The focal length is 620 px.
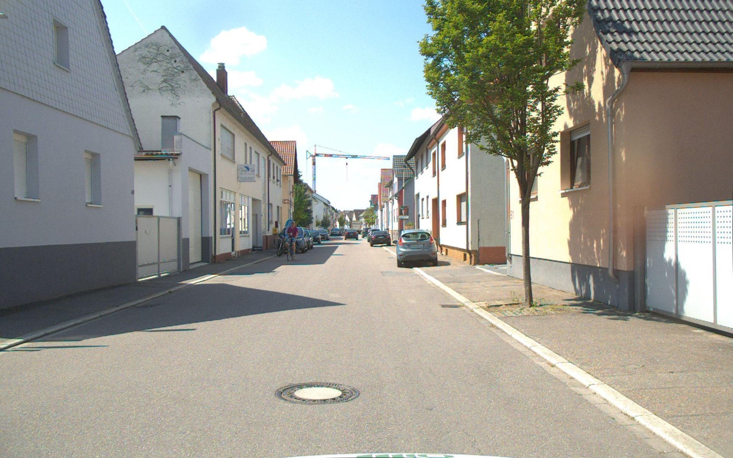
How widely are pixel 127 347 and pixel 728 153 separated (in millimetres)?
10325

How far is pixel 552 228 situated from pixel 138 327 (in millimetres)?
9647

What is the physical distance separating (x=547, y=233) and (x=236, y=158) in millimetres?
21799

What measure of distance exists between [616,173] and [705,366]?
17.2ft

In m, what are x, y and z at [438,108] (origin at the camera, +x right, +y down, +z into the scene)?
(1.40, -2.38, 13.17)

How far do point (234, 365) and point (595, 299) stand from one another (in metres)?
8.17

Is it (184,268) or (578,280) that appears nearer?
(578,280)

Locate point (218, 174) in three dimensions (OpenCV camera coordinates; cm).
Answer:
(-715, -226, 2853)

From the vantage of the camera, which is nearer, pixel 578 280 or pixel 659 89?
pixel 659 89

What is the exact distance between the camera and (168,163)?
2243 cm

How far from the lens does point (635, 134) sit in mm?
10875

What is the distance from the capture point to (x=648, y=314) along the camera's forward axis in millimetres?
10328

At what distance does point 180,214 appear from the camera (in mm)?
22455

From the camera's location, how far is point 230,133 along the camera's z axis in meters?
32.0

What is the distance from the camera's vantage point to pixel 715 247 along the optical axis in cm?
865

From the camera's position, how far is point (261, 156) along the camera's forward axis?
42.4 metres

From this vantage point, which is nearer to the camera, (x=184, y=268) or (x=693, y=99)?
(x=693, y=99)

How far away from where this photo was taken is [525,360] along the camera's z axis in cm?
737

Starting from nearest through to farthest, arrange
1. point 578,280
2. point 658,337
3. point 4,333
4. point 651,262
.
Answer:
point 658,337
point 4,333
point 651,262
point 578,280

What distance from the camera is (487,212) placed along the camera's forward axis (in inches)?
953

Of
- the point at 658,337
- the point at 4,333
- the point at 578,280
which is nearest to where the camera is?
the point at 658,337

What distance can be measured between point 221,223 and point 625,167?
22.3m

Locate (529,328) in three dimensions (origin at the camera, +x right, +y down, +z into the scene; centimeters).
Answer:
(242, 151, 949)
